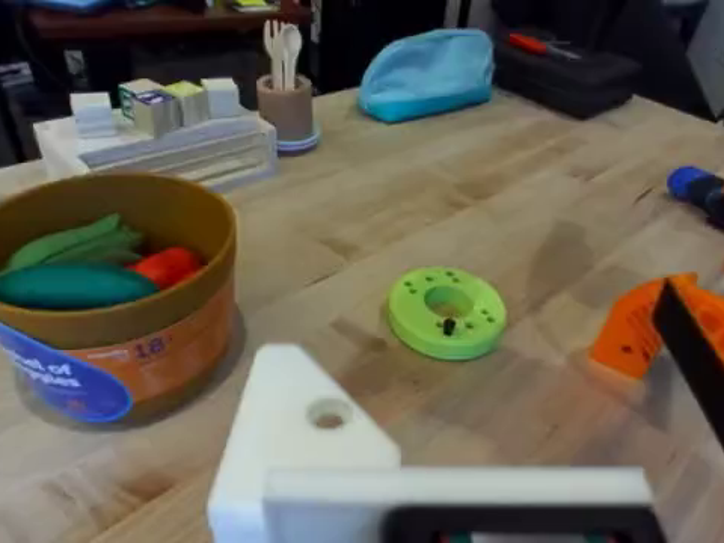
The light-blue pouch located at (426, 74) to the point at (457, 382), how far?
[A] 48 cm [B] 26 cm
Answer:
A
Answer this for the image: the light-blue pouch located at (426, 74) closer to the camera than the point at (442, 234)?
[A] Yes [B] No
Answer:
B
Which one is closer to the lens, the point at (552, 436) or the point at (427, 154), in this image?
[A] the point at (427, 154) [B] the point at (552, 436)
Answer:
B
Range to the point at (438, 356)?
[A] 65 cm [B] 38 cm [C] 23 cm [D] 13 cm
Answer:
B
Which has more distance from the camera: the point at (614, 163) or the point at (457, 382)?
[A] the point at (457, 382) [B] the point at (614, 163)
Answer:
B
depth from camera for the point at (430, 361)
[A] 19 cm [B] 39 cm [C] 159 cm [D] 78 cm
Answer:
B
